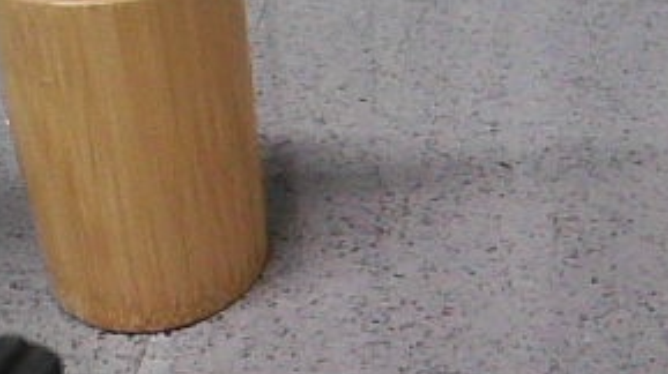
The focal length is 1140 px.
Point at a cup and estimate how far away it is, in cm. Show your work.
Location: (123, 54)
Endpoints: (15, 139), (251, 80)
Span in pixels = √((251 - 15)² + (139 - 80)²) = 243 px
Real span ≈ 7.7 cm
Depth = focal length · real span / span in pixels = 1140 · 7.7 / 243 = 36.1 cm
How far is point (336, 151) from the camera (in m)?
0.482
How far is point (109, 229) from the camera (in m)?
0.370
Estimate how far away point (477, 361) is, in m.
0.380
